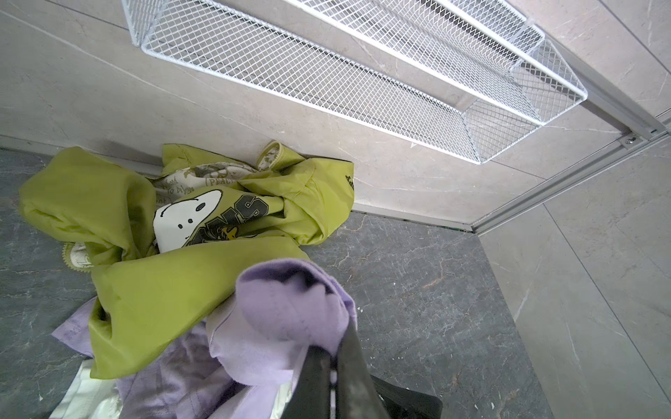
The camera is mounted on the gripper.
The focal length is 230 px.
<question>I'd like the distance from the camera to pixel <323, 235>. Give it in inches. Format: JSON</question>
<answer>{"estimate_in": 16}</answer>
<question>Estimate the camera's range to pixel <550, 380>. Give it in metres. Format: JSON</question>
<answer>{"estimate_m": 0.59}</answer>
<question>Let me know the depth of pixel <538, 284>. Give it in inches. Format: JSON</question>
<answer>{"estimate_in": 25}</answer>
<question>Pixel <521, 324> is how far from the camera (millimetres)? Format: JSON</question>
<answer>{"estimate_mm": 662}</answer>
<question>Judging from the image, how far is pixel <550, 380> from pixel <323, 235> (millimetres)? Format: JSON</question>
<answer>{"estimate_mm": 689}</answer>
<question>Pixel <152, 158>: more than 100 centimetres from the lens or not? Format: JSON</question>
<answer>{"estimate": false}</answer>
